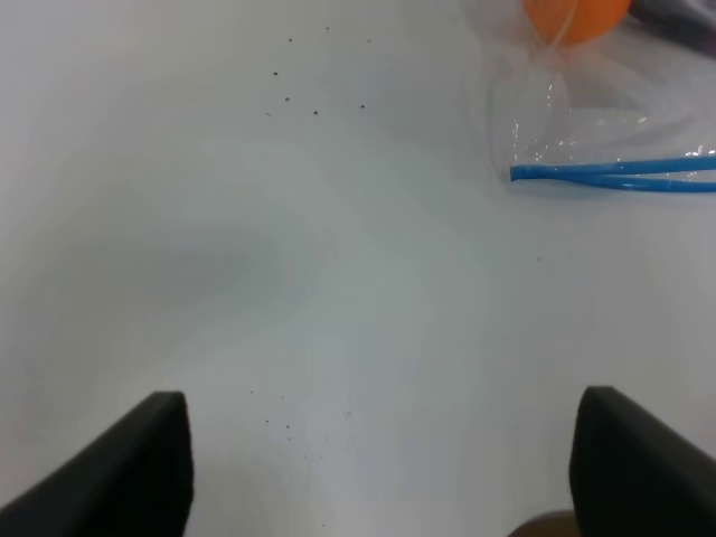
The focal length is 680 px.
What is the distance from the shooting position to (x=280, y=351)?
15.53 inches

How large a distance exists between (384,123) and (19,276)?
251mm

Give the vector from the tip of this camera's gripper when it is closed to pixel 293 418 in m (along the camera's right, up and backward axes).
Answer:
(-0.043, -0.052, -0.256)

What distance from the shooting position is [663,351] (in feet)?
1.347

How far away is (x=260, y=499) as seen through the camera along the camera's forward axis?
1.192ft

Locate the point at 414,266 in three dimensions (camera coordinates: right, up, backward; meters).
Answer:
(0.031, 0.004, -0.423)

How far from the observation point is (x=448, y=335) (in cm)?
40.5

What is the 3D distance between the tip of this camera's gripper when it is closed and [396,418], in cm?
26.6

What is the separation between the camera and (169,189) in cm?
43.8

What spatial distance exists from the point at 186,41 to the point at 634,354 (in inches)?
14.53

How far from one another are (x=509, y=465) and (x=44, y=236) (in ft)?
1.011

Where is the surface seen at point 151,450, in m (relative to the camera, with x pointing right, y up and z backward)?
(-0.034, -0.028, -0.110)

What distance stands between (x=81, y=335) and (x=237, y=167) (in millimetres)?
143

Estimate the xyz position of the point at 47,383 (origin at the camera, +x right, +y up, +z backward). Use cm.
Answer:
(-17.6, -6.1, -38.0)

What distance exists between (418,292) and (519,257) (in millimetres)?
70

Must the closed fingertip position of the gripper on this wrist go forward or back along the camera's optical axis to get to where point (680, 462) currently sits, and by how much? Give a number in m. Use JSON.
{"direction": "back", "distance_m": 0.030}

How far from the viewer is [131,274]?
41.1 centimetres

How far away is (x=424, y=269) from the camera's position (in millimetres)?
423

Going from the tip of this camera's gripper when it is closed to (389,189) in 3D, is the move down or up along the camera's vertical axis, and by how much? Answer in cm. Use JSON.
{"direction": "up", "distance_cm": 8.5}

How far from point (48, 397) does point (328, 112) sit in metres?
0.252

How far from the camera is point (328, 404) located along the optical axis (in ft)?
1.261

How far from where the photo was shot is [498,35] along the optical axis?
0.511 meters
